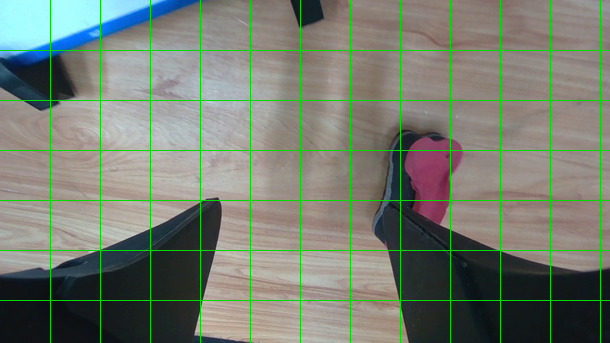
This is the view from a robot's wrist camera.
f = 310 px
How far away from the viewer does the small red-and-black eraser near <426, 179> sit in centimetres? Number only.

17.9

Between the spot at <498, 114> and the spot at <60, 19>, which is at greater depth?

spot at <498, 114>

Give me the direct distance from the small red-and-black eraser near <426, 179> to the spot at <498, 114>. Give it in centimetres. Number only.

5.9

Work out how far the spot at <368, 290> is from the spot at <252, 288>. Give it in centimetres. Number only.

8.9

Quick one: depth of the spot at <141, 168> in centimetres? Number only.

20.2

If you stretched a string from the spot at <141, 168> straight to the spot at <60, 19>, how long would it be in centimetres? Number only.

9.1

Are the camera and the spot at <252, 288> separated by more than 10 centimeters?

yes

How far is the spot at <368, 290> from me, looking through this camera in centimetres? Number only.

23.5

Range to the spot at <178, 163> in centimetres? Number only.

20.0

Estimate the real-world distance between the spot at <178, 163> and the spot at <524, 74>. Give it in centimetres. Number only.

21.5

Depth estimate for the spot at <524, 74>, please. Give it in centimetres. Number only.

17.3

